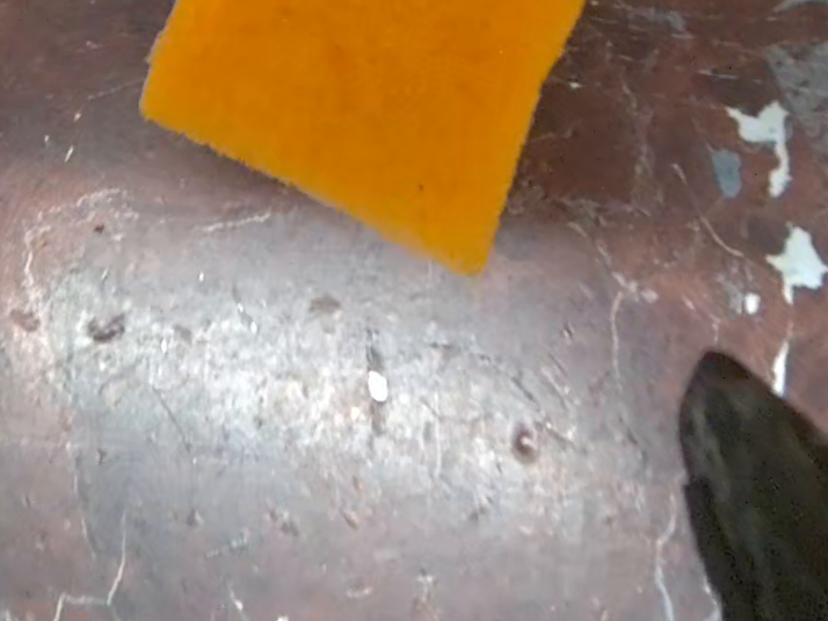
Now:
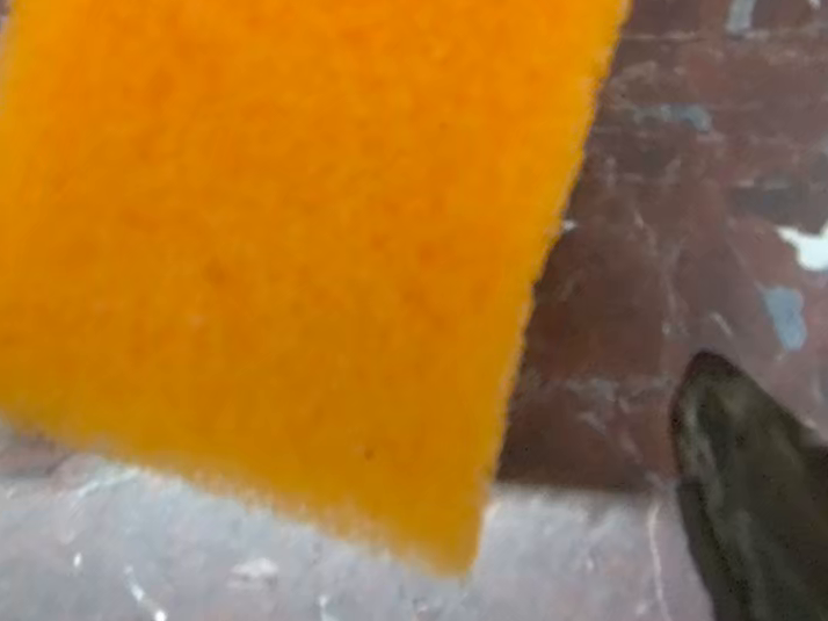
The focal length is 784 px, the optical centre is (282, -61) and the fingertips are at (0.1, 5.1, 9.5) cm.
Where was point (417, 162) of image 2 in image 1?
out of view
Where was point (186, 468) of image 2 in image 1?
[301, 178]
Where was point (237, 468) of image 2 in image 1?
[334, 183]
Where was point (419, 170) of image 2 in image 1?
[474, 2]
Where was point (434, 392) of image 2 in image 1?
[468, 151]
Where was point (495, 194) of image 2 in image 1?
[522, 24]
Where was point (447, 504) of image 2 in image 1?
[468, 227]
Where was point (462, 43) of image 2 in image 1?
out of view
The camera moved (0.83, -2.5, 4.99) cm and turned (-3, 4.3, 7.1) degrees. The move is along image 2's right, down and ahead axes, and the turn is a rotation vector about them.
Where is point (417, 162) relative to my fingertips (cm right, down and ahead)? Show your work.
Match in image 1: out of view, so can't triangulate
Depth by eye ≈ 9.2 cm
Right of the camera ≈ 1.6 cm
Down from the camera ≈ 2.4 cm
Offset = (right, down, depth) − fingertips = (1.6, 2.4, 9.2) − (0.1, 5.1, 9.5) = (1.5, -2.7, -0.3) cm
Between the fingers? no
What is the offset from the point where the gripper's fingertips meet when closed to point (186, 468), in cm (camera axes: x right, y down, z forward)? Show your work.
Match in image 1: (301, 178)
Lens distortion: small
Without the rotation = (301, 178) rotated by (3, -4.3, -7.1) degrees = (269, 133)
Parallax in y = 133 − 468 = -335 px
Pixels from centre = 133 − (-61) = 194 px
Depth = (focal length × move down − pixels from centre × move ahead) / parallax = (784 × (-2.5) − 194 × 4.99) / (-335) = (-1960 − 968.06) / (-335) = -2928.06 / (-335) = 8.7 cm
Right of the camera ≈ -1.1 cm
Down from the camera ≈ 5.5 cm
Offset = (right, down, depth) − fingertips = (-1.1, 5.5, 8.7) − (0.1, 5.1, 9.5) = (-1.2, 0.4, -0.8) cm
Between the fingers? yes
